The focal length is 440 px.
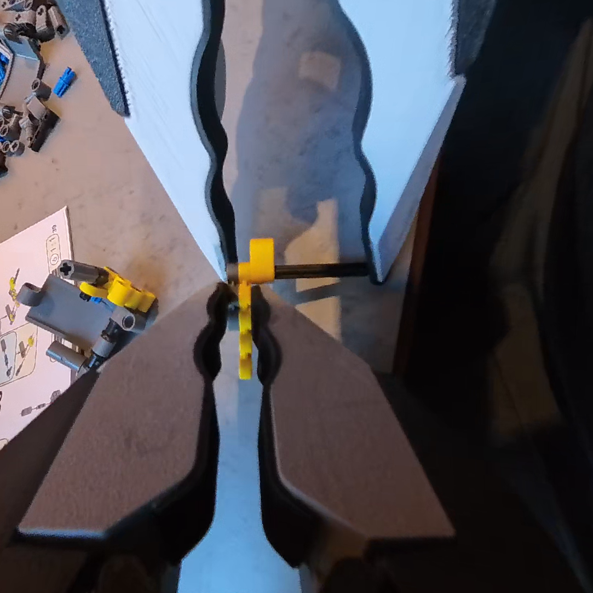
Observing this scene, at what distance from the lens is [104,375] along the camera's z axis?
8.8 centimetres

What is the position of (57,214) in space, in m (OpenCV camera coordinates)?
(-0.128, -0.042, 0.222)

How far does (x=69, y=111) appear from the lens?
9.32 inches

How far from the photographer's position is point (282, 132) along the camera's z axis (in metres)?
0.186

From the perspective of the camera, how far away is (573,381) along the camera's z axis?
0.667 ft

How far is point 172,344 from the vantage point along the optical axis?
0.100m

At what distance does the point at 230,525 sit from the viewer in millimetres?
154

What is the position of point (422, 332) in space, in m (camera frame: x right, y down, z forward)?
(0.070, 0.023, 0.268)

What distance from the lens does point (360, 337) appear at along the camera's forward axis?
156 mm

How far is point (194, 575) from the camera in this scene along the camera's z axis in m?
0.154

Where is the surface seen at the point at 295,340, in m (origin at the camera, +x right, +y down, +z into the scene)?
(-0.001, 0.011, 0.105)

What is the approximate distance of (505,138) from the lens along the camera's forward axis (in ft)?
0.860
